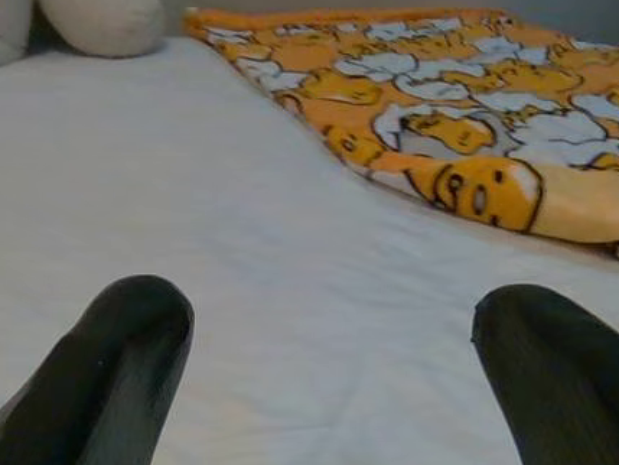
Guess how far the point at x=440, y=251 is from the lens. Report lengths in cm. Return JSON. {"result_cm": 52.2}
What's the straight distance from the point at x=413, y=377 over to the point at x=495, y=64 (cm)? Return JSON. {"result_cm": 81.2}
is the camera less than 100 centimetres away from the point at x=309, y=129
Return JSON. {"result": true}
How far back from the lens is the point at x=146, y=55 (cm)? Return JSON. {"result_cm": 102.8}
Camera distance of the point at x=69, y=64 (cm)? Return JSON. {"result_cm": 96.2}
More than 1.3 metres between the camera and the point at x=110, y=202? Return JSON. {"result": false}
